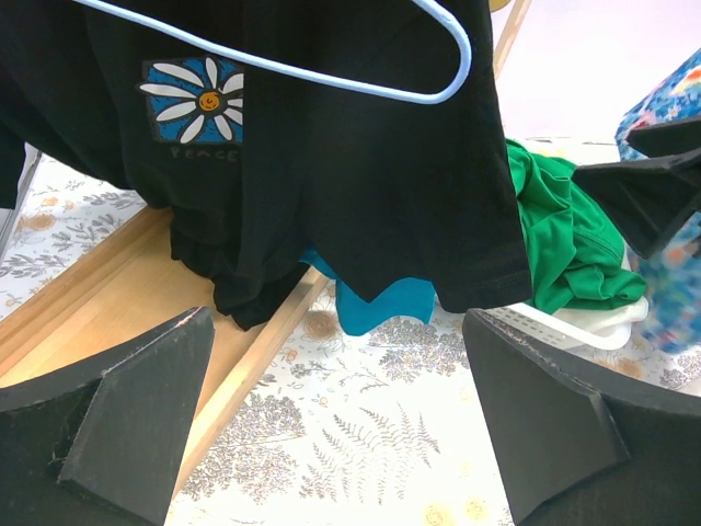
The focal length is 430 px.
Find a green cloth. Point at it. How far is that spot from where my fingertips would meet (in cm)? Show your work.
Where the fingertips would meet: pixel (337, 319), depth ≈ 14.9 cm
Green cloth: pixel (575, 247), depth ≈ 43.9 cm
Ahead = object depth − fingertip depth = 43.9 − 14.9 = 29.0 cm
Right of the fingertips ≈ 24.2 cm
Down from the fingertips ≈ -3.9 cm
Distance = √(ahead² + right² + down²) = √(29.0² + 24.2² + (-3.9)²) = 38.0 cm
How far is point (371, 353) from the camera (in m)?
0.52
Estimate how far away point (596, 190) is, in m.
0.30
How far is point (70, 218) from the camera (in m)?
0.57
